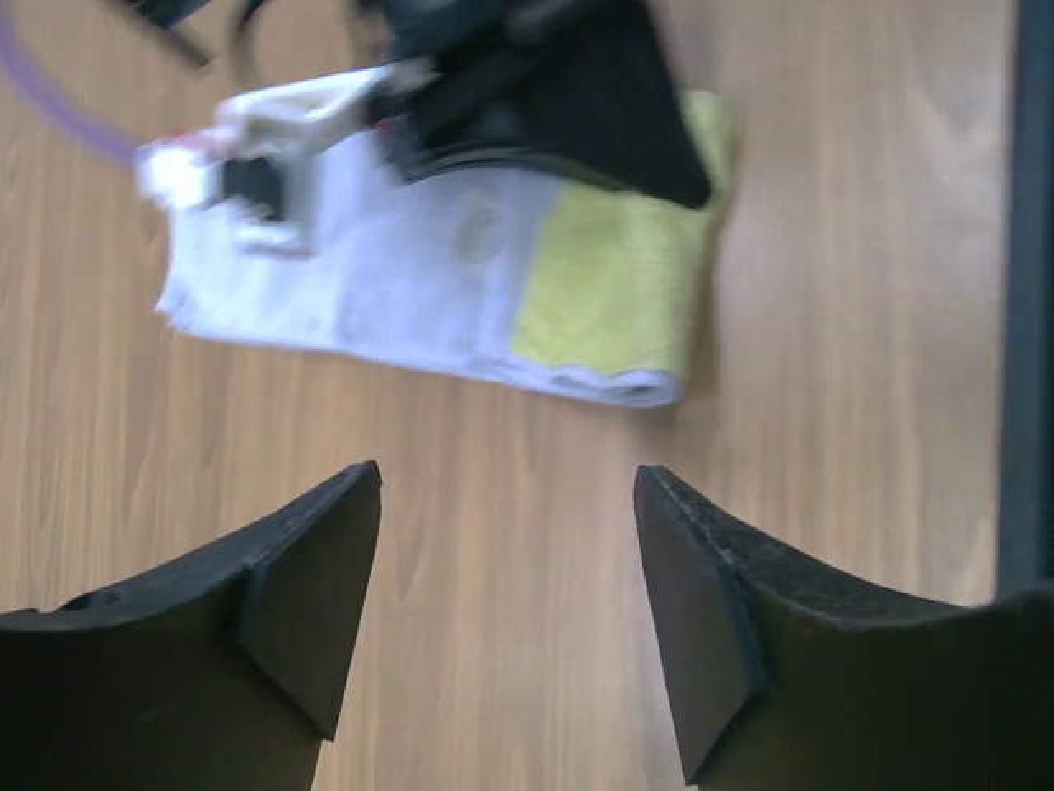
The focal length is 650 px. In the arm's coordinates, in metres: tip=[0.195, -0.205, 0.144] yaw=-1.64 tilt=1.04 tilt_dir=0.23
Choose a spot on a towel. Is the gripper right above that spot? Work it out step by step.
Towel: at (517, 279)
Where the gripper would land: (661, 466)
Error right in the image ~ -0.061 m
Error up in the image ~ 0.084 m
Image right, in the arm's axes = (cos(yaw), sin(yaw)) = (cos(-1.64), sin(-1.64)) = (-0.069, -0.998)
Image up, in the arm's axes = (-sin(yaw), cos(yaw)) = (0.998, -0.069)
Move = error right * image right + error up * image up = -0.061 * (-0.069, -0.998) + 0.084 * (0.998, -0.069) = (0.088, 0.055) m
Goal = tip + move = (0.195, -0.205) + (0.088, 0.055) = (0.283, -0.150) m
Distance to move = sqrt(0.088**2 + 0.055**2) = 0.104 m
Lined up (within 0.02 m)? 0.104 >= 0.02, so no
